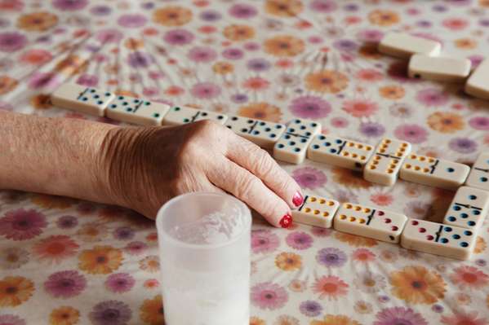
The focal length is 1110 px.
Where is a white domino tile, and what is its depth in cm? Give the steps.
Position in the image: (438, 239)
Endpoints: (402, 232), (474, 245)
Apparent size = √((474 − 402)² + (245 − 232)²) = 73 px
Real size ≈ 4.8 cm
Distance from the camera = focal length × real size ÷ apparent size = 1110 × 4.8 ÷ 73 = 73.0 cm
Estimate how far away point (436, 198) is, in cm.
78.3
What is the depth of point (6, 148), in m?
0.770
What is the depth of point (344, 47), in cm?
95.6
